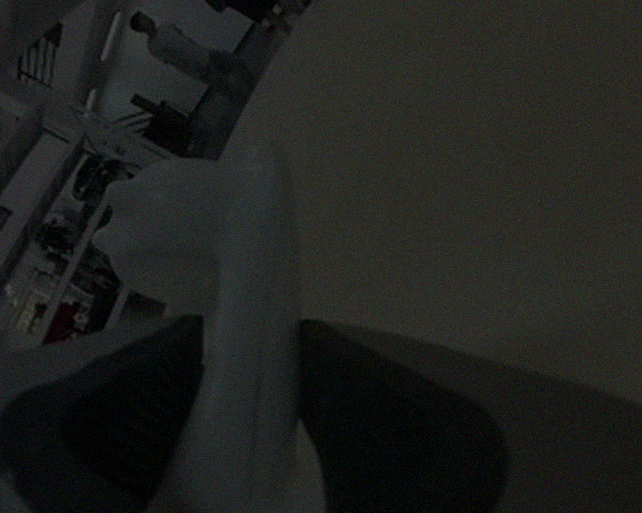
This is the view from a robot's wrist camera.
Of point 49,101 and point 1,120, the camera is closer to point 49,101.
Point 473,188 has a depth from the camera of 0.21 m.
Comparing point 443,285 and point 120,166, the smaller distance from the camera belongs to point 443,285.
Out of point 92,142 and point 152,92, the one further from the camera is point 152,92.
